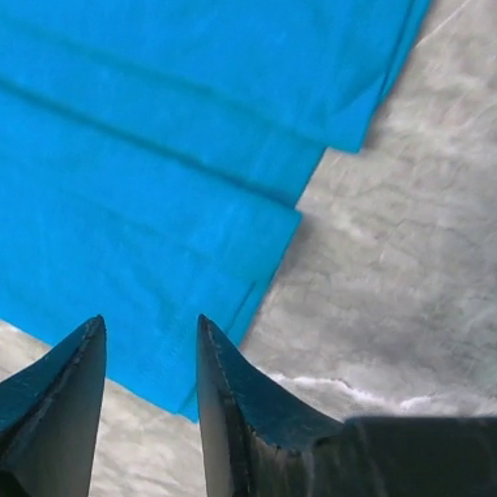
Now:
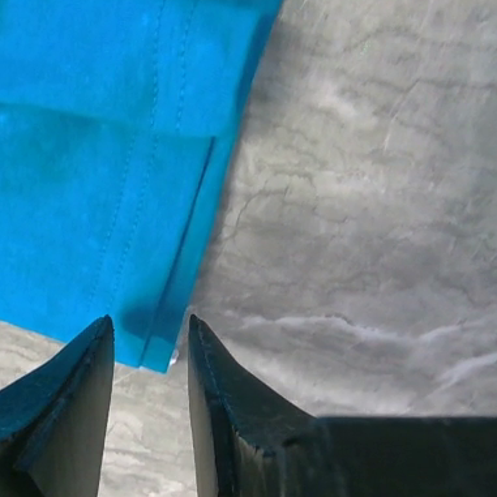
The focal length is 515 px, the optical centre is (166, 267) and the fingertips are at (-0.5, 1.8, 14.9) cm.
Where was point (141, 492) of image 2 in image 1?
out of view
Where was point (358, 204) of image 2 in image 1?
[359, 297]
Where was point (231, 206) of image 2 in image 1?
[271, 289]
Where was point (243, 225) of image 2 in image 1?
[277, 304]
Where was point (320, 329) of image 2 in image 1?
[326, 389]
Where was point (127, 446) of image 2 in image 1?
[159, 477]
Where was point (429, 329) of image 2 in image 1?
[408, 397]
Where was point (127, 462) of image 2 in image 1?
[157, 492]
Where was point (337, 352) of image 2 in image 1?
[337, 409]
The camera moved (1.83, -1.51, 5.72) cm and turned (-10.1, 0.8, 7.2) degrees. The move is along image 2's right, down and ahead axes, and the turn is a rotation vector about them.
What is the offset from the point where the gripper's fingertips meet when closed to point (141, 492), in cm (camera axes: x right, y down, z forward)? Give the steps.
Same point in image 1: out of view, so can't triangulate
Estimated depth ≈ 21.6 cm
Right of the camera = (x - centre x) · depth / focal length = (141 - 166) · 21.6 / 515 = -1.0 cm
Down from the camera = (y - centre y) · depth / focal length = (492 - 267) · 21.6 / 515 = 9.4 cm
Offset = (right, down, depth) - fingertips = (-1.0, 9.4, 21.6) - (-0.5, 1.8, 14.9) = (-0.5, 7.6, 6.7) cm
If I closed now, would that point be between the fingertips? no
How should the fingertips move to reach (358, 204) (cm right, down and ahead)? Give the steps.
Same point in image 1: (359, 297)
Lens distortion: small
With the camera's turn undone = (359, 297) rotated by (10.1, -0.8, -7.2) degrees = (349, 182)
Parallax in y = 182 - 204 = -22 px
Pixels from centre = 182 - 267 = -85 px
Depth = (focal length · move down - pixels from centre · move ahead) / parallax = (515 · (-1.51) - (-85) · 5.72) / (-22) = (-777.65 - (-486.2)) / (-22) = -291.45 / (-22) = 13.2 cm
Right of the camera = (x - centre x) · depth / focal length = (358 - 166) · 13.2 / 515 = 4.9 cm
Down from the camera = (y - centre y) · depth / focal length = (204 - 267) · 13.2 / 515 = -1.6 cm
Offset = (right, down, depth) - fingertips = (4.9, -1.6, 13.2) - (-0.5, 1.8, 14.9) = (5.4, -3.4, -1.7) cm
If I closed now, would that point be between the fingertips? no
